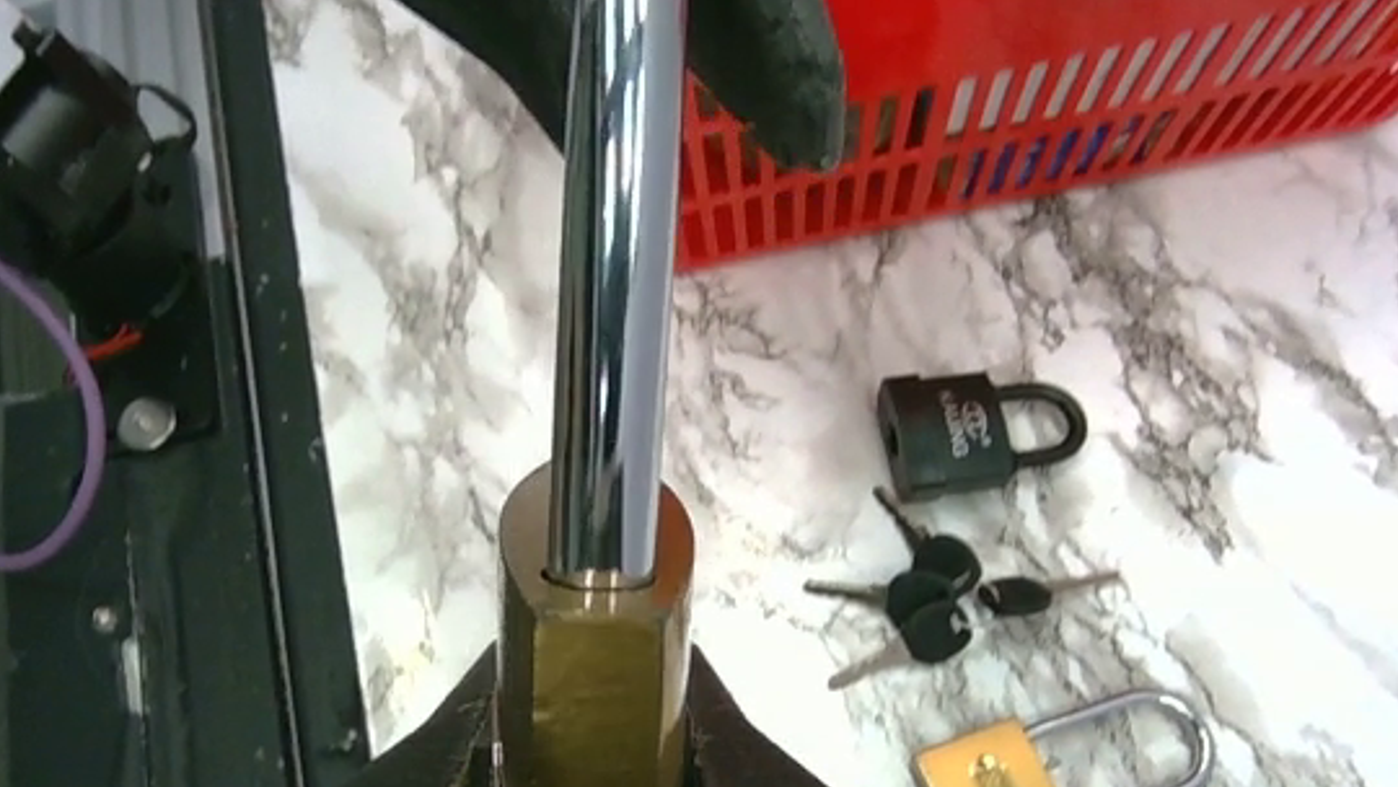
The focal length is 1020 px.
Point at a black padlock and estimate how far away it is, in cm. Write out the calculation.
Position in the image: (946, 433)
Opposite edges: (974, 376), (994, 486)
Span in pixels = √((994 − 974)² + (486 − 376)²) = 112 px
Actual span ≈ 5.1 cm
Distance = focal length × actual span ÷ span in pixels = 1020 × 5.1 ÷ 112 = 46.4 cm
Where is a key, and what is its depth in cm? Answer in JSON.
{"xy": [1008, 596], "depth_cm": 42.6}
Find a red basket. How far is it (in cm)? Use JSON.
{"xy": [1036, 47], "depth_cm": 39.8}
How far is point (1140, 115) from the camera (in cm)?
45.3
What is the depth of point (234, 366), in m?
0.524
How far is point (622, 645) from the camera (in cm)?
8.9
